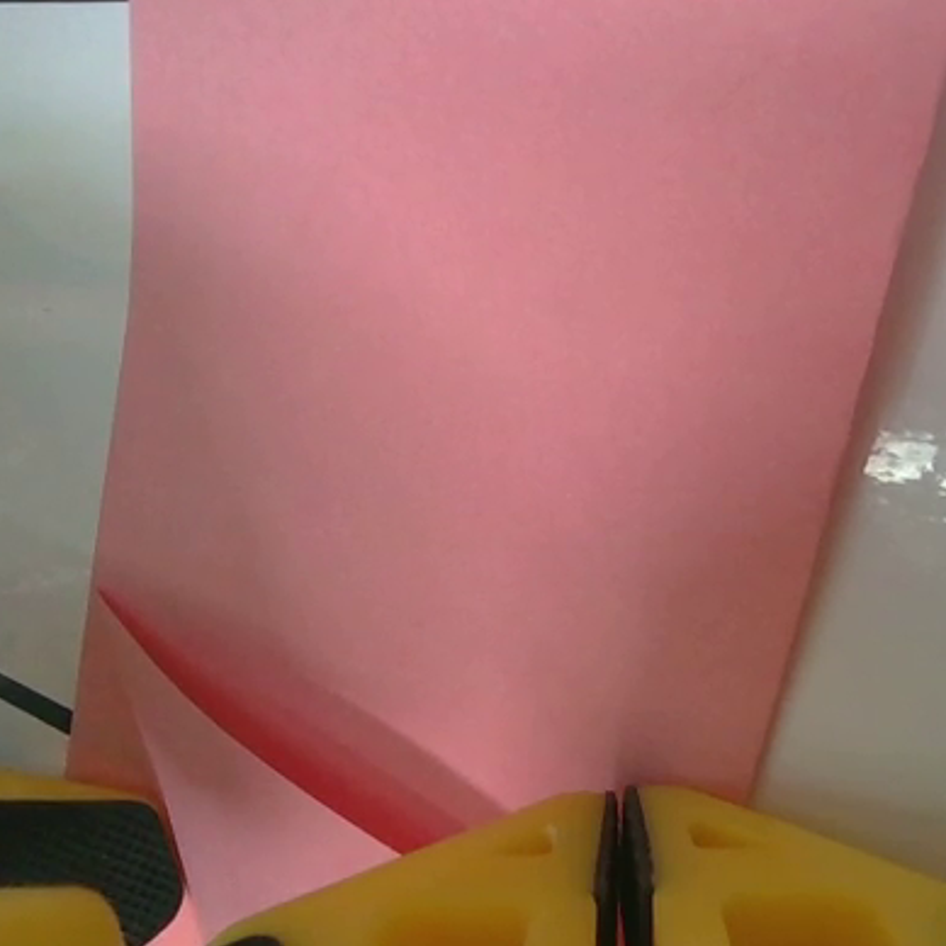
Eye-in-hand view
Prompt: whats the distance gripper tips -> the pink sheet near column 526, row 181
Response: 6.5 centimetres.

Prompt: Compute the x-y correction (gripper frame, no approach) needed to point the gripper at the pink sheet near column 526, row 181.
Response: 1.0 centimetres left, 5.7 centimetres up.

